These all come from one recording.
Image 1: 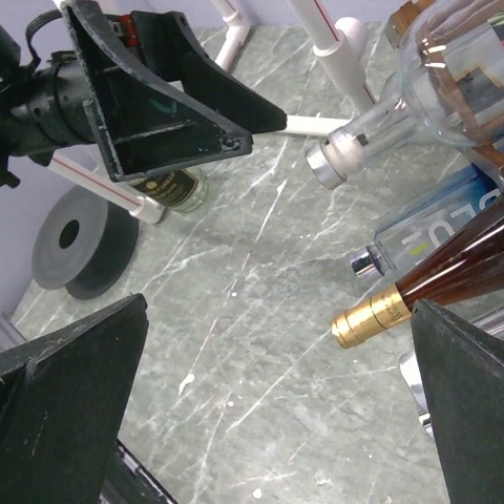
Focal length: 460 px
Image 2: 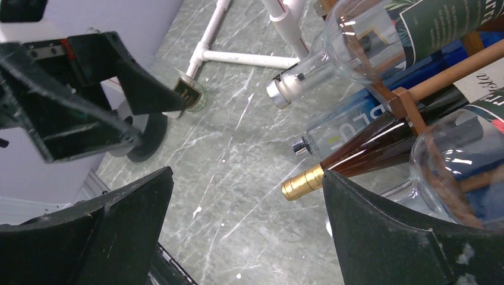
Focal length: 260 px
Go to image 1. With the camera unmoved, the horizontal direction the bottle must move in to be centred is left.
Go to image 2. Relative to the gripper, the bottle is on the right.
